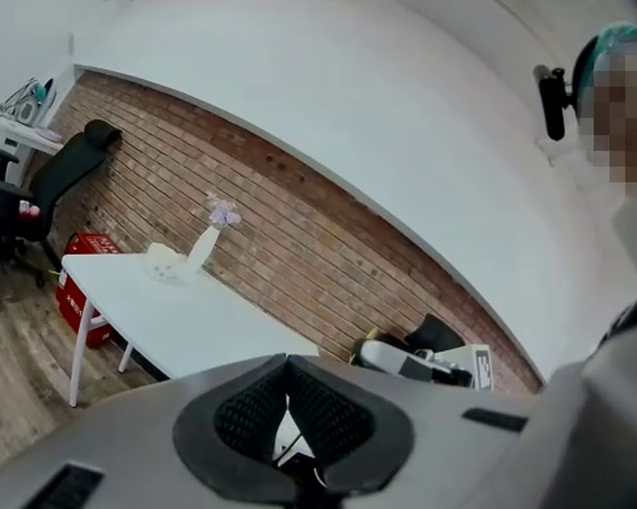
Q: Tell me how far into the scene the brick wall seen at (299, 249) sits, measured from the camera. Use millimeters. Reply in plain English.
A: The camera is 923 mm from the brick wall seen at (299, 249).
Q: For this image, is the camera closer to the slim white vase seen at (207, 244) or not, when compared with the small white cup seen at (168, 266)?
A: no
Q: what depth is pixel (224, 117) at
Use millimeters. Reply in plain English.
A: Estimated at 810 mm.
